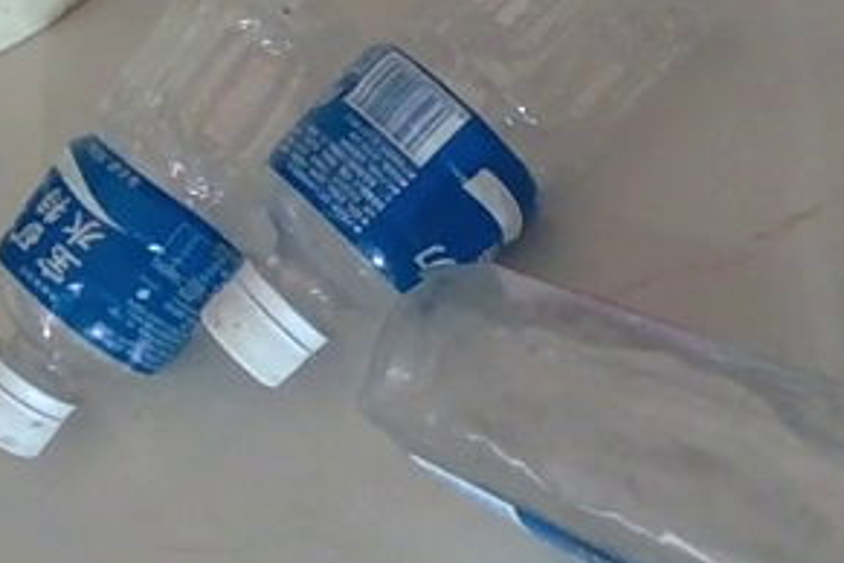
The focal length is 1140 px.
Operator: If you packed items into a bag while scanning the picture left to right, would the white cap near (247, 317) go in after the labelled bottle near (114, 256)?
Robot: yes
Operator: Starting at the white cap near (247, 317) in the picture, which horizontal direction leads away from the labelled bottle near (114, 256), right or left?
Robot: right
